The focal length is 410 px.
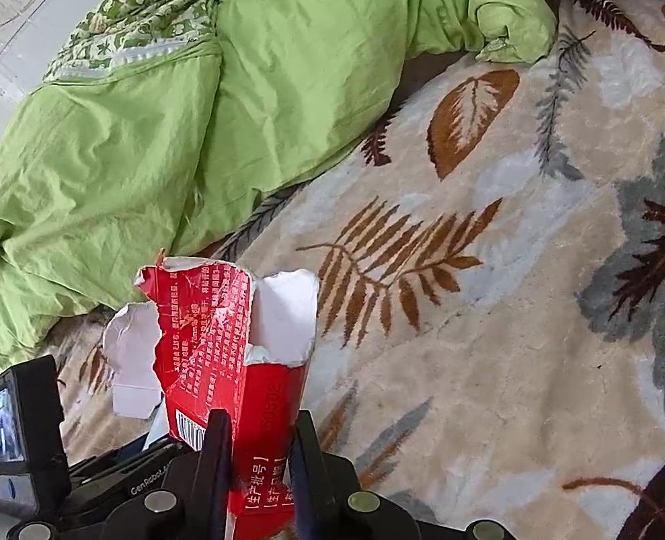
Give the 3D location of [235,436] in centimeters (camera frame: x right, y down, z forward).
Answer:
(-2.4, 4.2, 9.6)

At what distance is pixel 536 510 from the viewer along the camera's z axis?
140 mm

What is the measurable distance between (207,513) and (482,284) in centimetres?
20.9

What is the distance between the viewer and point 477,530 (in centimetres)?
6.6

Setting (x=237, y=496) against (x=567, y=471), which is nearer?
(x=237, y=496)

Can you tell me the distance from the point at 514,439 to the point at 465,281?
105 millimetres

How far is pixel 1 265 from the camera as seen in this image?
0.443m

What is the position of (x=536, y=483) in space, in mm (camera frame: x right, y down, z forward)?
(94, 88, 148)

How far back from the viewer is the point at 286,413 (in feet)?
0.314

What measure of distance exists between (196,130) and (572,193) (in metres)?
0.382

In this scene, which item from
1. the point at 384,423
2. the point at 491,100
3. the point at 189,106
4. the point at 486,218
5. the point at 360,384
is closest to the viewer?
the point at 384,423

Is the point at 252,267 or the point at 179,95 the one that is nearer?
the point at 252,267

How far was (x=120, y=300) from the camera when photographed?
432 millimetres

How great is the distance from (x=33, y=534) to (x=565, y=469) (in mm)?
189

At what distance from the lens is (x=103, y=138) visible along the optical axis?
422 mm

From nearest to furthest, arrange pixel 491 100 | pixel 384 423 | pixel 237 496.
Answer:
pixel 237 496
pixel 384 423
pixel 491 100

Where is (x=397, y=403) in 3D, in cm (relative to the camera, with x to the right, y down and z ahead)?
(3.7, 7.2, 21.8)

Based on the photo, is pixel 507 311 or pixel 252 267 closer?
pixel 507 311

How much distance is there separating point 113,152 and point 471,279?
409mm

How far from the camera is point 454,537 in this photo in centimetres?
6.8

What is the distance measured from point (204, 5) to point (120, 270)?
373 millimetres

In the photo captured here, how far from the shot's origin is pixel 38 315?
1.430 ft

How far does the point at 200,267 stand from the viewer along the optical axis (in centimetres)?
11.7
